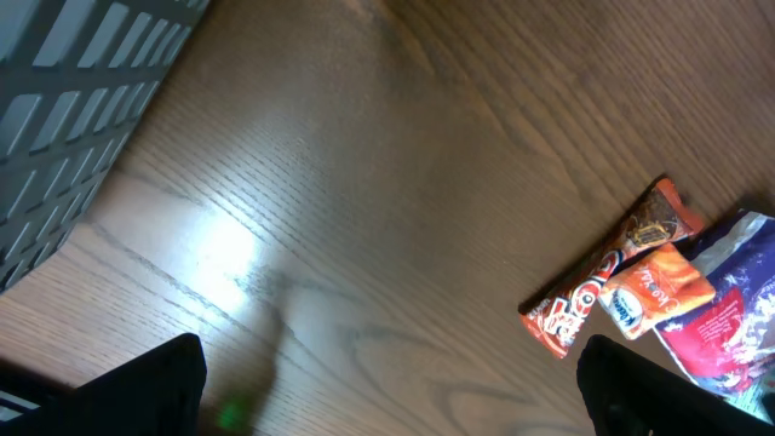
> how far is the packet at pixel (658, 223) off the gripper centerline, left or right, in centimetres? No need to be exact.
Right by 22 centimetres.
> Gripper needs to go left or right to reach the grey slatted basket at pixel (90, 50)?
Left.
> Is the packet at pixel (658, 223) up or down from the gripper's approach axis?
Down.
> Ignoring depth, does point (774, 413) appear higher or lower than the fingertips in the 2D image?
Lower.
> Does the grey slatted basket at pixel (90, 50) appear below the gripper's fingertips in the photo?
No.
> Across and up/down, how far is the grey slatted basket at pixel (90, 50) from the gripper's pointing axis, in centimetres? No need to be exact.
Left by 10 centimetres / up by 7 centimetres.
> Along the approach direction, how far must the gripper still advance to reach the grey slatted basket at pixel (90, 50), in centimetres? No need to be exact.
8 centimetres.
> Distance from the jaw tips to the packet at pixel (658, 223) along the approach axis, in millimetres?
219 millimetres.
